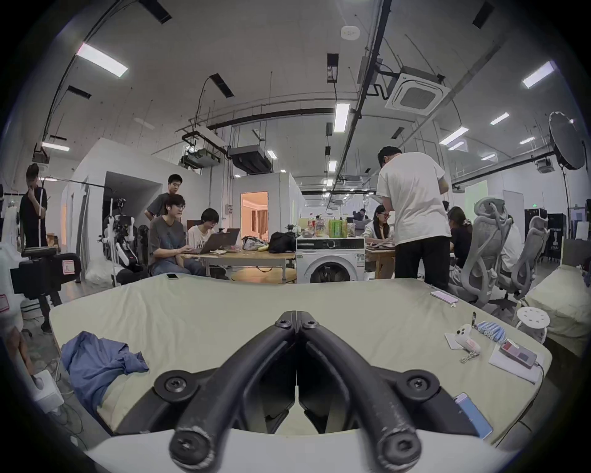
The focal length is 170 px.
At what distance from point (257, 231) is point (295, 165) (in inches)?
148.16

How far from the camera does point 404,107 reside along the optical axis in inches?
92.66

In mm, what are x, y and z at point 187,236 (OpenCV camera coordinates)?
(-1254, -4, 1797)

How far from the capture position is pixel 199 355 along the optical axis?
37.2 cm

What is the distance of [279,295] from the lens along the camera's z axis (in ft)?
3.017

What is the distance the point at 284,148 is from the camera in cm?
765.3

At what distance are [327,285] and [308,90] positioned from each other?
18.298ft

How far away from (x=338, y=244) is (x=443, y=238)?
0.819 metres

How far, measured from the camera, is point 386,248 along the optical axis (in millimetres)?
1356

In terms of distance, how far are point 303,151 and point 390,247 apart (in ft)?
25.045

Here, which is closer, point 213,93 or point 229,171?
point 213,93

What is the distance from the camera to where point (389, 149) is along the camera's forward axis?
1209mm

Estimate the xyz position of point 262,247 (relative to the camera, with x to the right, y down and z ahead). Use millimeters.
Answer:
(-293, 97, 1518)

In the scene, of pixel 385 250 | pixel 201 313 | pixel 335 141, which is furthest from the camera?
pixel 335 141

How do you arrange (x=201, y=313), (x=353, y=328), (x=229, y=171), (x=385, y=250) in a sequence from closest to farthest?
(x=353, y=328), (x=201, y=313), (x=385, y=250), (x=229, y=171)

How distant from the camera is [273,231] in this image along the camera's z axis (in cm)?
647.9

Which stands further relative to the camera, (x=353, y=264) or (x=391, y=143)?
(x=391, y=143)

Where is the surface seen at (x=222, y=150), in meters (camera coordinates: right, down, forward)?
(-2.487, -2.925, 5.176)

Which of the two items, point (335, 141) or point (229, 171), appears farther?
point (335, 141)

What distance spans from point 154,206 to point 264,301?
1.863 metres

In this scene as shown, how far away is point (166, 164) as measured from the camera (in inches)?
161.96

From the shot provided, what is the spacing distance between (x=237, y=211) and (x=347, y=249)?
19.041 ft

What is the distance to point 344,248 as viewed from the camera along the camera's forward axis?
4.597 ft
